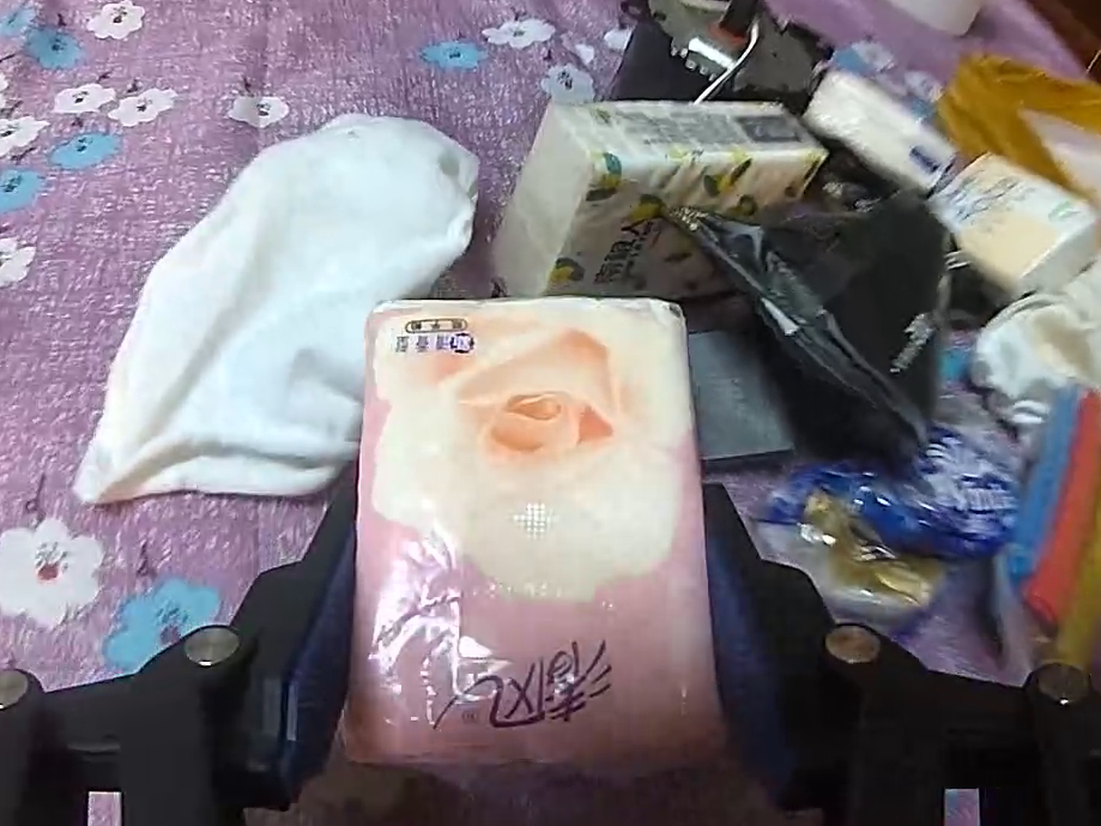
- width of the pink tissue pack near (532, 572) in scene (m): 0.051
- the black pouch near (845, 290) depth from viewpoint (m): 0.149
